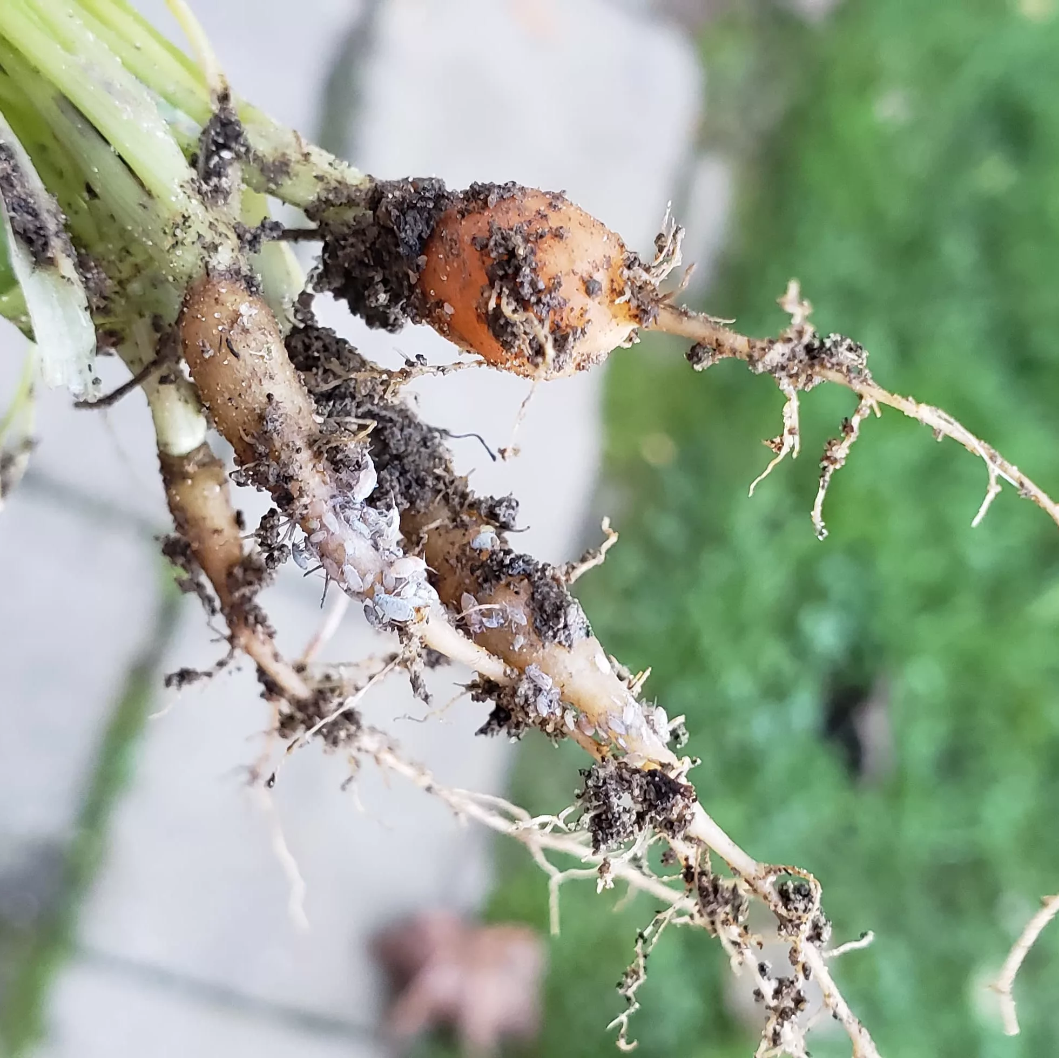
The range from the camera to the grey concrete slab at (331, 834) is 21.0 in.
The estimated depth of the spot at pixel (63, 639) from the camera is 18.9 in.
The range from the camera to the spot at pixel (695, 465) is 24.4 in.
The straight-line distance between the spot at pixel (1047, 794) and the grey concrete slab at (331, 834) is 11.6 in.
The real-world distance between the spot at pixel (845, 210) and the spot at pixel (695, 465) is approximately 4.9 in.
The spot at pixel (845, 210) lies at roughly 25.1 in from the camera.
In camera coordinates, the spot at pixel (1047, 794) has a depth of 24.9 in.
